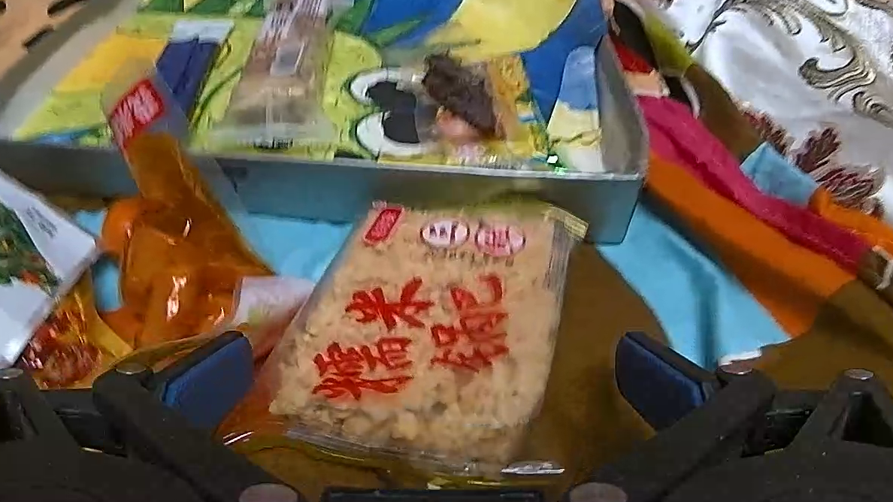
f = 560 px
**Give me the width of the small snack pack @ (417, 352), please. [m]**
Probably around 0.068 metres.

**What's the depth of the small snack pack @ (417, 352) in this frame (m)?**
Approximately 0.139 metres.

